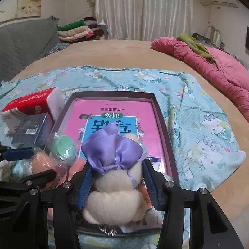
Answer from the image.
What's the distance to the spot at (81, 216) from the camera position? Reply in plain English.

Maybe 0.111 meters.

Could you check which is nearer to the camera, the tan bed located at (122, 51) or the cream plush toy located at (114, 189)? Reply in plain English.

The cream plush toy is closest.

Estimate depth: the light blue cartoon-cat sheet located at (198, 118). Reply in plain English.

0.290 meters.

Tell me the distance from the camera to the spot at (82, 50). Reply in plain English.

0.871 meters.

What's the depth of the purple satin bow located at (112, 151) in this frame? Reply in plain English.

The depth is 0.102 meters.

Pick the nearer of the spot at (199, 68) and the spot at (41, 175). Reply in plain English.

The spot at (41, 175) is the nearer one.

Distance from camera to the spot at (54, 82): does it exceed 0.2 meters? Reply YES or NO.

YES

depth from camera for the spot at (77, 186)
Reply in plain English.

0.071 meters.

